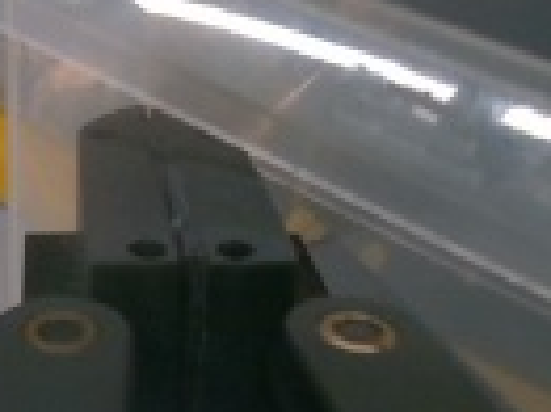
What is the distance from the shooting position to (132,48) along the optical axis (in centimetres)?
8.2

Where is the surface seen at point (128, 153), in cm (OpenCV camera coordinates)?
(-1.4, -0.5, 8.8)

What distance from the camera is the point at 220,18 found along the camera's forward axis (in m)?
0.077

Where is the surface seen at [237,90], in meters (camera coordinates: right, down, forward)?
(-0.003, -0.010, 0.079)

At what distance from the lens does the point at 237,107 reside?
8.0 cm

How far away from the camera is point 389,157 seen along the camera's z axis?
2.95 inches

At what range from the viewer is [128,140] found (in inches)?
3.54

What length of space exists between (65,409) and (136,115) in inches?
1.66

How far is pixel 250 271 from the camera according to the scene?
0.254ft

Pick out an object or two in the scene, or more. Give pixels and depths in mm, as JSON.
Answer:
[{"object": "drawer", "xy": [447, 149], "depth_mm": 72}]

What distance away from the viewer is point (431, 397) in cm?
6.7

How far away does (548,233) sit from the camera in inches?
2.78
